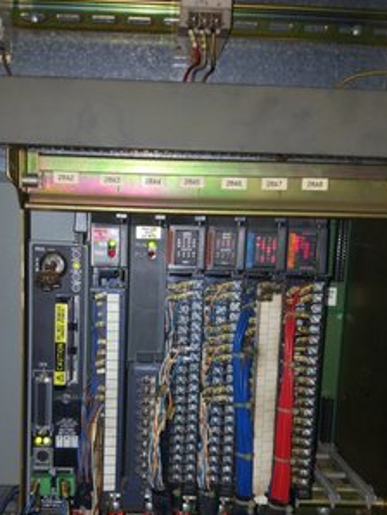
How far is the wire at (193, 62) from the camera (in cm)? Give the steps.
Endpoints: (198, 45), (187, 82)
True size: about 3.6 cm
Apparent size = sqrt((198 - 187)^2 + (82 - 45)^2) = 39 px
Focal length: about 560 px
Distance from the camera = focal length * true size / apparent size = 560 * 3.6 / 39 = 51.7 cm
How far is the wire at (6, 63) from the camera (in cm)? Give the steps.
Endpoints: (3, 47), (6, 75)
True size: about 2.7 cm
Apparent size = sqrt((6 - 3)^2 + (75 - 47)^2) = 28 px
Distance from the camera = focal length * true size / apparent size = 560 * 2.7 / 28 = 54.0 cm
